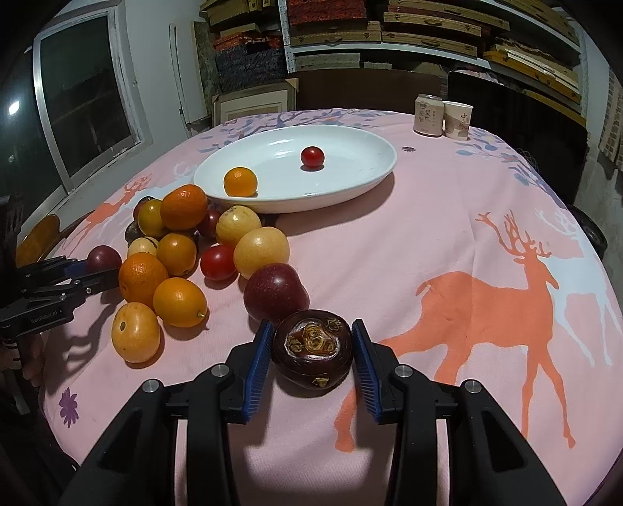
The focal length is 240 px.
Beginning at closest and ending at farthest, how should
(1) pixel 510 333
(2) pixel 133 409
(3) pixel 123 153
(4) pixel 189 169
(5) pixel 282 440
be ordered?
(2) pixel 133 409
(5) pixel 282 440
(1) pixel 510 333
(4) pixel 189 169
(3) pixel 123 153

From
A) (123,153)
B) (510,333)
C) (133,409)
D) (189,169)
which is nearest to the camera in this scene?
(133,409)

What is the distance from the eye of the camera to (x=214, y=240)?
0.219m

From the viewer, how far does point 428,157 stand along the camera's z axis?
32.6cm

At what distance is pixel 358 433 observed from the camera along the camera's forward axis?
0.314 feet

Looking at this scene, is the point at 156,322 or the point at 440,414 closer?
the point at 440,414

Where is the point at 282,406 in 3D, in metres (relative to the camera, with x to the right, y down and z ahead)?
(-0.016, 0.075, 0.111)

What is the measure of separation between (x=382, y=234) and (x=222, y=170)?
0.245 m

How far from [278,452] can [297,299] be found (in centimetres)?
8.4

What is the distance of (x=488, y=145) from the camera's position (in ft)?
1.223

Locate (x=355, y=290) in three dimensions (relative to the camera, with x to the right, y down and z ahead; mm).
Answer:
(29, 17, 162)

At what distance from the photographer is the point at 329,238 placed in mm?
205

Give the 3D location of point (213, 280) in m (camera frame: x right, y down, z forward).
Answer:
(-0.082, 0.012, 0.184)

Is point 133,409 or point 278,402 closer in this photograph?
point 133,409

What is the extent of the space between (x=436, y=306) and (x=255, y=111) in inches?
62.35

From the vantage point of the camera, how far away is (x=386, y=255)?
183 mm

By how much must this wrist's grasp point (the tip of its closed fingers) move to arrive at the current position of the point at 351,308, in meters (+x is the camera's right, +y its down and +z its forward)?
(0.023, -0.009, 0.022)

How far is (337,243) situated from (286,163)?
183 millimetres

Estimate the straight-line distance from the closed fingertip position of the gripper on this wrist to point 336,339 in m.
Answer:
0.022

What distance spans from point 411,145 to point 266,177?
0.269 metres

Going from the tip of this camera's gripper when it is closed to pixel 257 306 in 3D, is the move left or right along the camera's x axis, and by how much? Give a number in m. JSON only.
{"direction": "left", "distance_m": 0.031}

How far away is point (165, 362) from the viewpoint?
0.133 metres

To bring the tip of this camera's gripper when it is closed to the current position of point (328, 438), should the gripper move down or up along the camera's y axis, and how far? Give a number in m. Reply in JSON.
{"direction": "down", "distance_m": 0.049}

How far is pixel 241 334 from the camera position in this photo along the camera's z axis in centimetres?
14.7

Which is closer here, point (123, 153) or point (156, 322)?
point (156, 322)

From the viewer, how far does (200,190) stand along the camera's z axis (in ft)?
0.613

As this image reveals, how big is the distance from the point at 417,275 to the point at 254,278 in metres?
0.112
